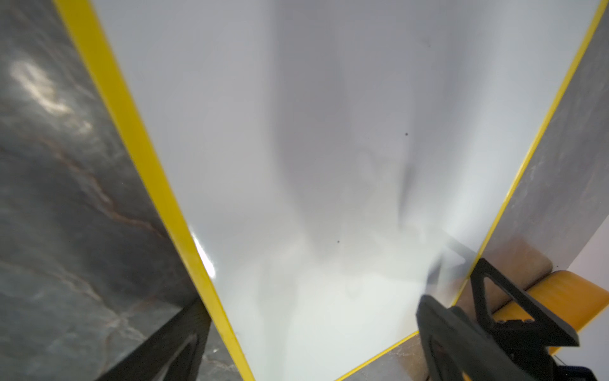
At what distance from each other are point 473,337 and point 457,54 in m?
0.10

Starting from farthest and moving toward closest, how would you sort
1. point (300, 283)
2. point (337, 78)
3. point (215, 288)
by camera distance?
1. point (300, 283)
2. point (215, 288)
3. point (337, 78)

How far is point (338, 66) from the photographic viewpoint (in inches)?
2.78

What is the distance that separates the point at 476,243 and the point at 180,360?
22.8 centimetres

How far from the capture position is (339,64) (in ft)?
0.23

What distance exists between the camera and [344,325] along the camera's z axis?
0.510 feet

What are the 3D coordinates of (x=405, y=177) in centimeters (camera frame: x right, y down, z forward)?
(5.0, -0.5, 11.0)

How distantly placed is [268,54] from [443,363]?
119 millimetres

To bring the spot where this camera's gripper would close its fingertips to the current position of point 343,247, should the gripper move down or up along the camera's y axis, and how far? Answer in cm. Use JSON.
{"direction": "up", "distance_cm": 2.0}

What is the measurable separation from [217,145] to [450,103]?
0.10 meters

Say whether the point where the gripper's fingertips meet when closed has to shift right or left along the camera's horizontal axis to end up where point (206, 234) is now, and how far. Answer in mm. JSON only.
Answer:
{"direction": "left", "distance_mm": 38}

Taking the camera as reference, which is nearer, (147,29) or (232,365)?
(147,29)

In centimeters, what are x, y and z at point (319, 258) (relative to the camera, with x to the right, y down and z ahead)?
(0.7, 3.5, 11.3)

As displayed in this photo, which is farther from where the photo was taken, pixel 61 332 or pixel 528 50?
pixel 528 50

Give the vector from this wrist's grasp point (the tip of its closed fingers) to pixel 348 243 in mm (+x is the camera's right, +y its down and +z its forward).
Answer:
(22, -22, 22)

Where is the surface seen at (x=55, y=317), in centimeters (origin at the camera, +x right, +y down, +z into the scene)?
(-8.6, 4.1, 7.3)

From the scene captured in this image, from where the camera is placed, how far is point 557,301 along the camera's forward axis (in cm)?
33.7

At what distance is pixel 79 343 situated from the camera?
0.08m

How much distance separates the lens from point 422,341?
0.09 meters

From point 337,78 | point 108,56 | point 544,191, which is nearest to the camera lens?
point 108,56

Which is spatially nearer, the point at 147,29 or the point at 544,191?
the point at 147,29

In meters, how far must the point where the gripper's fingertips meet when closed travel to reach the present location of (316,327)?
0.06

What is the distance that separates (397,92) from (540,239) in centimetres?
34.3

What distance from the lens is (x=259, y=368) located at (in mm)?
133

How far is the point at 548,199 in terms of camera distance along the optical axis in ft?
0.71

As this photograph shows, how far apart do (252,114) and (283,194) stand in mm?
32

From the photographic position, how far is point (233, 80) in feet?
0.20
